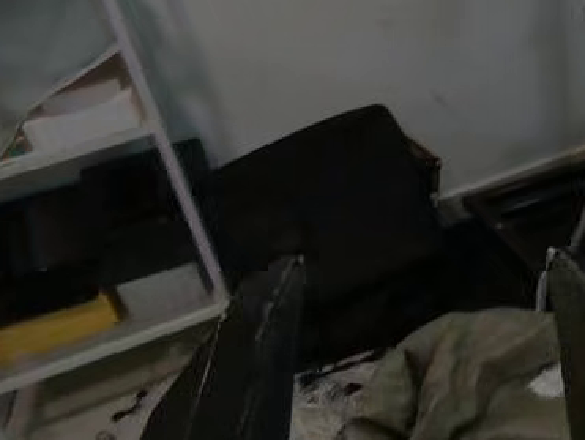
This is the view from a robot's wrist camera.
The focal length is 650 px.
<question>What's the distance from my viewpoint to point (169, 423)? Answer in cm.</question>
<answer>7.8</answer>
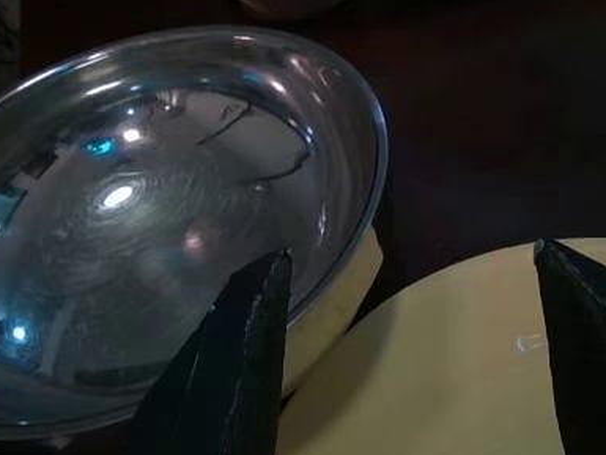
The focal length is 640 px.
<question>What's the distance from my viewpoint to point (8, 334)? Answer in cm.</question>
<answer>20.5</answer>
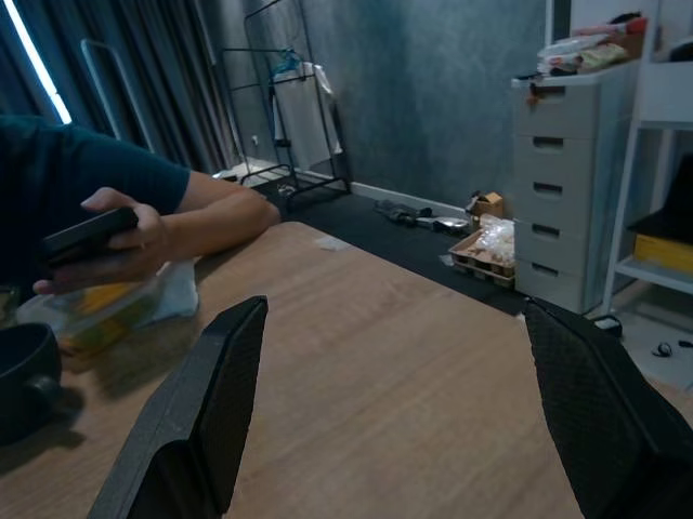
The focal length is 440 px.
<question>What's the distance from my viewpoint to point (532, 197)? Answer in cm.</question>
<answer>131.4</answer>
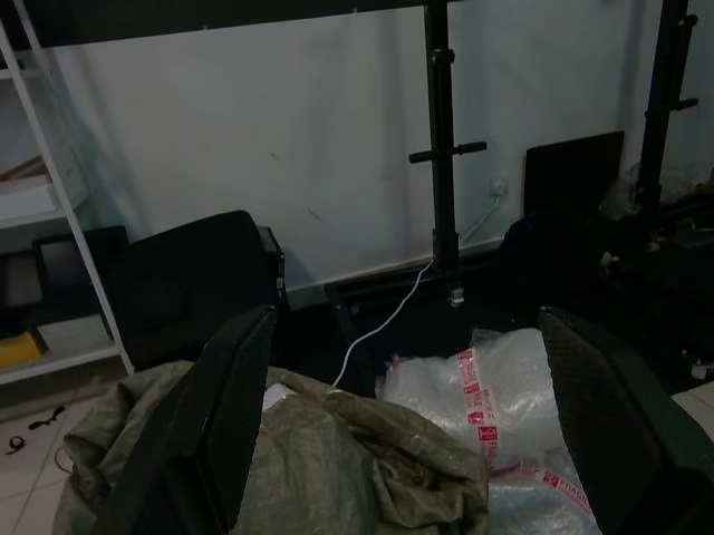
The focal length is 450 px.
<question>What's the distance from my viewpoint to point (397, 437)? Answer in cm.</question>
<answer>67.9</answer>
